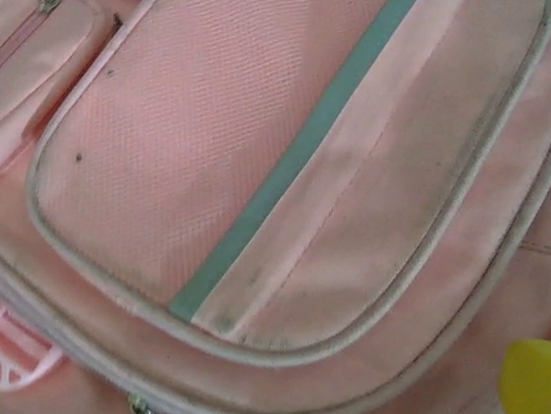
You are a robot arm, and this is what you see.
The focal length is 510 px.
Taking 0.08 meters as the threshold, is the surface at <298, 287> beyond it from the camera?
Yes.
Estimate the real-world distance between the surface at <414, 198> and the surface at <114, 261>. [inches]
It's about 4 inches.
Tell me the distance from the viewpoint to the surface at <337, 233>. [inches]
7 inches from the camera.
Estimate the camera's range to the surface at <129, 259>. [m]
Close to 0.18 meters.
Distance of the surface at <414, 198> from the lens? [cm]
I'd say 18 centimeters.
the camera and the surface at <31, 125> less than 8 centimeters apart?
No.
